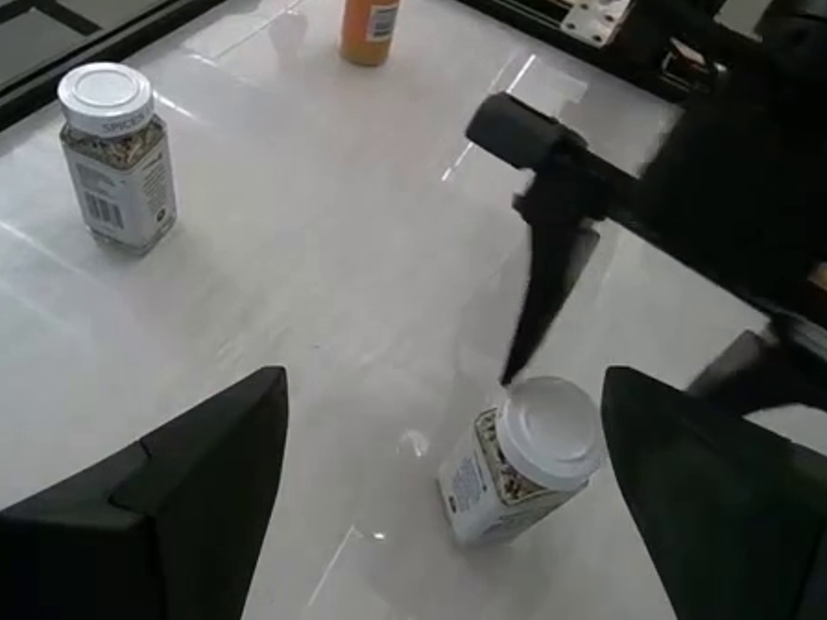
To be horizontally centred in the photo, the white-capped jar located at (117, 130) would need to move right.
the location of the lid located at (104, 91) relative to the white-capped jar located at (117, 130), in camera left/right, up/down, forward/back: 0.7 cm left, 2.0 cm up and 0.1 cm forward
